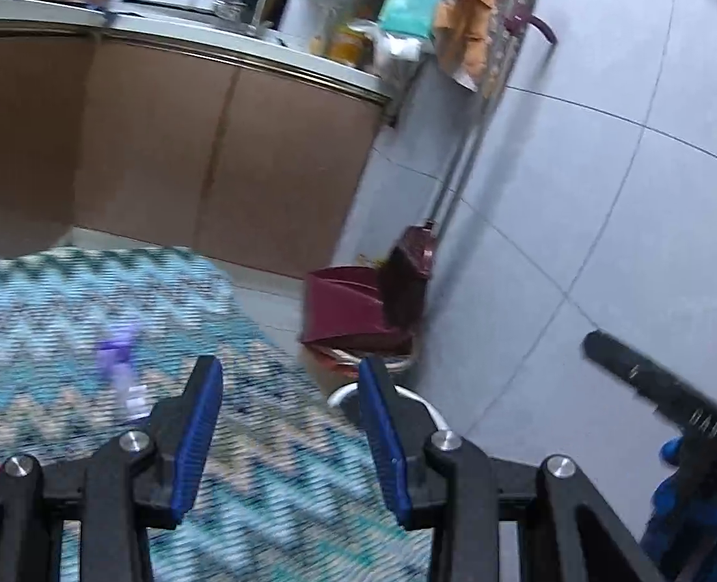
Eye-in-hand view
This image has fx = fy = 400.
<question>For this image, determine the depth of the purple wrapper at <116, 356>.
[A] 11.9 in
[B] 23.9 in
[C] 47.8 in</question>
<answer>A</answer>
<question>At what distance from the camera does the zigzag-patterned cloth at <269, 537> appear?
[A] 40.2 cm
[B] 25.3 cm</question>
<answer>B</answer>
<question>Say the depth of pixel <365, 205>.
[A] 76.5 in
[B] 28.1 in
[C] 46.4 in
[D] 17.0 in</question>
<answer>C</answer>
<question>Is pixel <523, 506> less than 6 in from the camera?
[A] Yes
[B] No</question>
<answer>A</answer>
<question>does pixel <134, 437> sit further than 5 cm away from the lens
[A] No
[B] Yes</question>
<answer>B</answer>
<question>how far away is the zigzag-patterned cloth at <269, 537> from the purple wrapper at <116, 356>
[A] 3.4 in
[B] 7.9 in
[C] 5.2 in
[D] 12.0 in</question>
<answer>B</answer>
